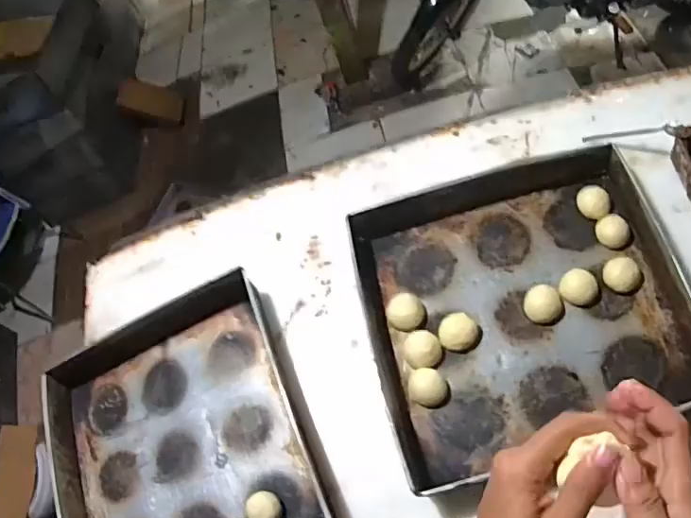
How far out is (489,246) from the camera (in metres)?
0.845

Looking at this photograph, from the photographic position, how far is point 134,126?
109.01 inches

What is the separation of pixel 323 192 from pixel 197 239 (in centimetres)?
24.1

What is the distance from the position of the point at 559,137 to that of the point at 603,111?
0.346 ft

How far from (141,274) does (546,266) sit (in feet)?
2.306

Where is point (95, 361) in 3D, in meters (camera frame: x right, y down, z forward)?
(-0.427, 0.156, 0.902)

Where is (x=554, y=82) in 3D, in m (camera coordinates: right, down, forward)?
(0.886, -0.804, 2.372)

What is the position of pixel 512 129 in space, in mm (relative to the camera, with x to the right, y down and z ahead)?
(275, -223, 940)

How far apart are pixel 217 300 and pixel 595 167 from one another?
63.1cm

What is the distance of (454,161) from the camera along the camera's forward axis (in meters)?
0.935

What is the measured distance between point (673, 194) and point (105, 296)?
39.37 inches

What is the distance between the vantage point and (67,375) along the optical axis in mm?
894

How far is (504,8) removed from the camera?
2338mm

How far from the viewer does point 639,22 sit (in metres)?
2.345

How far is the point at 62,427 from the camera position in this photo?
86.3 cm

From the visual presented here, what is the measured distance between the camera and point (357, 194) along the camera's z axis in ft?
3.135

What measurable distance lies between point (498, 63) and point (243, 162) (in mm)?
1169

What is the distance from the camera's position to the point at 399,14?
2744 mm
